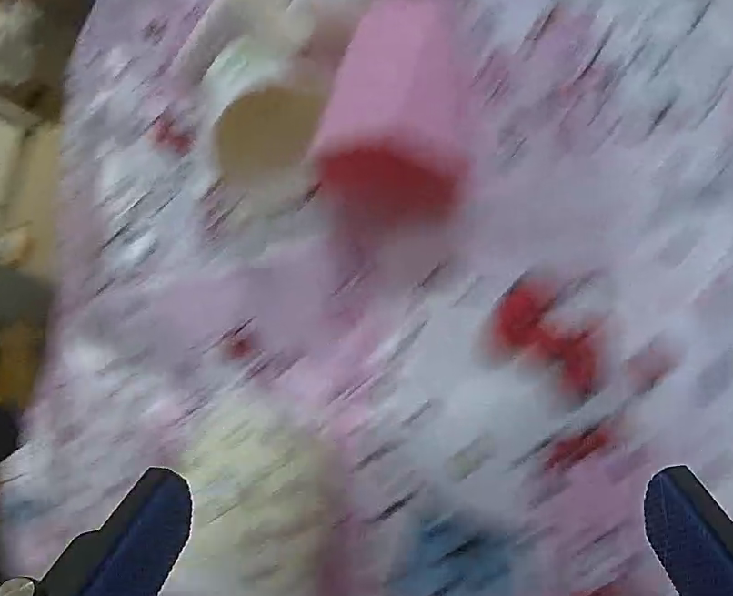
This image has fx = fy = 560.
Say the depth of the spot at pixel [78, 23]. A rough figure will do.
It's about 53 cm away.

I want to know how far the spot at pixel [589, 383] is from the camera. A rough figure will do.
Its depth is about 17 cm.

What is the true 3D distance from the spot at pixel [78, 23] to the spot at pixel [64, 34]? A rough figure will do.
approx 27 cm

